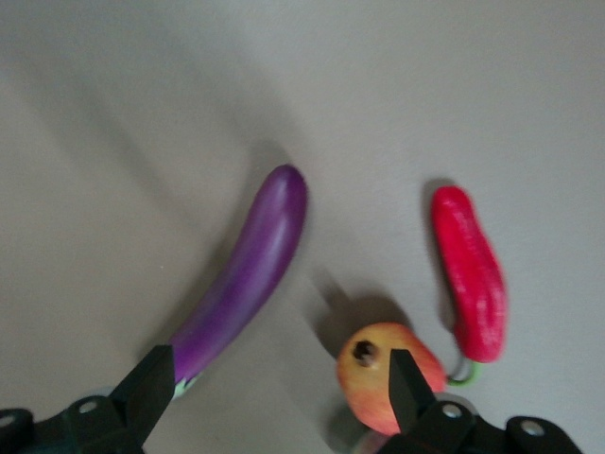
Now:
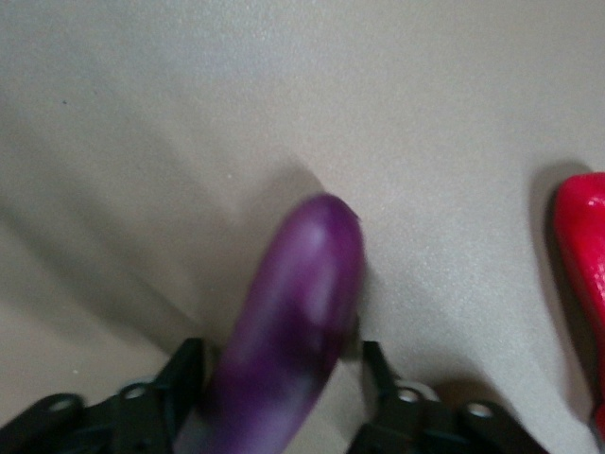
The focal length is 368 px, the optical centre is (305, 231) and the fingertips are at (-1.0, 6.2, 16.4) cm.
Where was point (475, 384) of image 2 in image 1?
[386, 300]
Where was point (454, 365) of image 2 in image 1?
[373, 287]
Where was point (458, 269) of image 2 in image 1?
[375, 229]
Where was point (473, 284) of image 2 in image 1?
[384, 240]
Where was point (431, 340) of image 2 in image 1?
[359, 271]
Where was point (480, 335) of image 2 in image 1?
[389, 271]
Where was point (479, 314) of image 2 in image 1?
[388, 258]
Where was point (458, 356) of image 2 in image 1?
[376, 282]
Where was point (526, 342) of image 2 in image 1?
[415, 278]
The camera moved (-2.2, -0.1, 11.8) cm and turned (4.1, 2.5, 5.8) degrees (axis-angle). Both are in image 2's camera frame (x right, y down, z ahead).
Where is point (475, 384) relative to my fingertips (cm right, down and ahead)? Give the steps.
In image 1: (386, 300)
Lens distortion: small
Corrected for the turn = (386, 300) rotated by (-4.1, -2.5, -5.8) degrees = (378, 319)
Parallax in x = 378 - 475 = -97 px
Pixels from centre = 378 - 305 = 73 px
Depth = (focal length * move right - pixels from centre * move ahead) / parallax = (368 * (-2.2) - 73 * 11.8) / (-97) = (-809.6 - 861.4) / (-97) = -1671 / (-97) = 17.2 cm
Right of the camera ~ 8.1 cm
Down from the camera ~ 7.3 cm
Offset = (right, down, depth) - fingertips = (8.1, 7.3, 17.2) - (-1.0, 6.2, 16.4) = (9.1, 1.1, 0.8) cm
Would closing now pinch that exact spot? no
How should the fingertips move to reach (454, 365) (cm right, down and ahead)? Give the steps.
In image 1: (373, 287)
Lens distortion: small
Corrected for the turn = (373, 287) rotated by (-4.1, -2.5, -5.8) degrees = (364, 307)
Parallax in x = 364 - 454 = -90 px
Pixels from centre = 364 - 305 = 59 px
Depth = (focal length * move right - pixels from centre * move ahead) / parallax = (368 * (-2.2) - 59 * 11.8) / (-90) = (-809.6 - 696.2) / (-90) = -1505.8 / (-90) = 16.7 cm
Right of the camera = (x - centre x) * depth / focal length = (454 - 305) * 16.7 / 368 = 6.8 cm
Down from the camera = (y - centre y) * depth / focal length = (365 - 231) * 16.7 / 368 = 6.1 cm
Offset = (right, down, depth) - fingertips = (6.8, 6.1, 16.7) - (-1.0, 6.2, 16.4) = (7.8, -0.1, 0.3) cm
Would closing now pinch that exact spot? no
